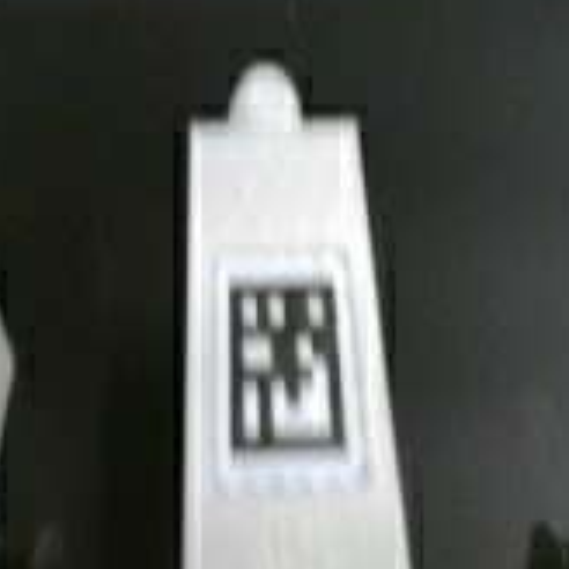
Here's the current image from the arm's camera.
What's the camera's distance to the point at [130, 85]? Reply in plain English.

From the lens, the point at [130, 85] is about 165 mm away.

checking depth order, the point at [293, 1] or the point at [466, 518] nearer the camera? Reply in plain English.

When the point at [293, 1] and the point at [466, 518] are compared by distance to the camera, the closer is the point at [466, 518].

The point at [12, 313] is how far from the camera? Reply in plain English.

The camera is separated from the point at [12, 313] by 137 mm.

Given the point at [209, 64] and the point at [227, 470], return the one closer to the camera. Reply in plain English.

Comparing the point at [209, 64] with the point at [227, 470], the nearer to the camera is the point at [227, 470].

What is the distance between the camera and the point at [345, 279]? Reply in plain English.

Looking through the camera, the point at [345, 279] is about 103 mm away.

